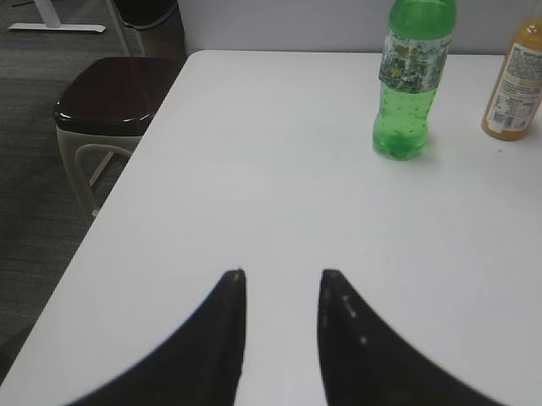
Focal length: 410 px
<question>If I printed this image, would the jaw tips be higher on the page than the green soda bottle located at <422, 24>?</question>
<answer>No.</answer>
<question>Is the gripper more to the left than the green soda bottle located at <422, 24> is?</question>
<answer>Yes.</answer>
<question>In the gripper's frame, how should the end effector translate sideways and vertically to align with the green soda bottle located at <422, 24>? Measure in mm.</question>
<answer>Right: 126 mm, up: 80 mm.</answer>
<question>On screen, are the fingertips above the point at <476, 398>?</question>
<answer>Yes.</answer>
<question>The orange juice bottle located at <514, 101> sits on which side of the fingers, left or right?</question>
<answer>Right.</answer>
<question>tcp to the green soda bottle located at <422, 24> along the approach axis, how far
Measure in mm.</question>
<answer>295 mm.</answer>
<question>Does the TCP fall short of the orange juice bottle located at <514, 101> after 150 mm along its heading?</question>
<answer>Yes.</answer>
